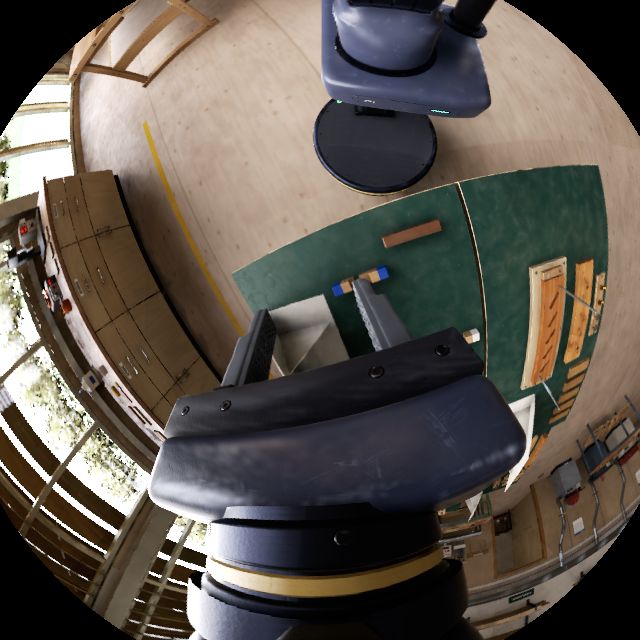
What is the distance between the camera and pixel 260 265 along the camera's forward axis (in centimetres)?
58.3

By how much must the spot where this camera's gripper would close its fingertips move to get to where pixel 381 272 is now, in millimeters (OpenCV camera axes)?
(150, -102, 346)

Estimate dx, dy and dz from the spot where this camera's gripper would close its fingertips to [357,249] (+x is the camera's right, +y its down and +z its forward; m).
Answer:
(0.096, -0.160, 0.357)

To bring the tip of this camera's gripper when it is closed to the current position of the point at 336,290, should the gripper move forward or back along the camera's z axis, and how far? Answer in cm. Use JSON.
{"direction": "forward", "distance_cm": 39.2}

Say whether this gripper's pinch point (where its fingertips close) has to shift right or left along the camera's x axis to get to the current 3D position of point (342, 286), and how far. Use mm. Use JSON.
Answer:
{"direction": "right", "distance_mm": 60}

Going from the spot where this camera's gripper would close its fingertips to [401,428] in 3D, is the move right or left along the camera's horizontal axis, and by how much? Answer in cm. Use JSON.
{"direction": "right", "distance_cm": 2.3}

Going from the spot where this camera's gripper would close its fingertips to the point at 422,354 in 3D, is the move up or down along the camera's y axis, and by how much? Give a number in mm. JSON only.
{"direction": "down", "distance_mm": 20}

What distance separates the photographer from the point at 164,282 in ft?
5.508

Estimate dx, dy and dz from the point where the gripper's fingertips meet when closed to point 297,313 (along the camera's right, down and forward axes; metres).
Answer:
(-0.059, -0.009, 0.472)

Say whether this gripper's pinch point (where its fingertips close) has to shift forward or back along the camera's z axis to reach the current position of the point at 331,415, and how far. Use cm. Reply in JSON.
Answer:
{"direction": "back", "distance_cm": 10.2}

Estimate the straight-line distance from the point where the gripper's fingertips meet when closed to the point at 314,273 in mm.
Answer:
423

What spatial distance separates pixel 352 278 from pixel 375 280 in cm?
5.8

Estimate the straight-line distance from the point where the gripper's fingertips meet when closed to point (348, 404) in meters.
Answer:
0.107

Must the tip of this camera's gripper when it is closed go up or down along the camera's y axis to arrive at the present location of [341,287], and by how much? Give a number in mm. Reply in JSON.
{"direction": "up", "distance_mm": 70}

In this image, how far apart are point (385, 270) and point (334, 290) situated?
0.135m

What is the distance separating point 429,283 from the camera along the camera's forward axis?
511 mm

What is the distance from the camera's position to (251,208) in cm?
124.7

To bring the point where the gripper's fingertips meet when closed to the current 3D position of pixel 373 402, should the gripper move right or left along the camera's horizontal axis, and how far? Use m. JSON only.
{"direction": "right", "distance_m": 0.019}

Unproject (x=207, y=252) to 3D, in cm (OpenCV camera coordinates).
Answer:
(-83.6, -50.1, 145.4)
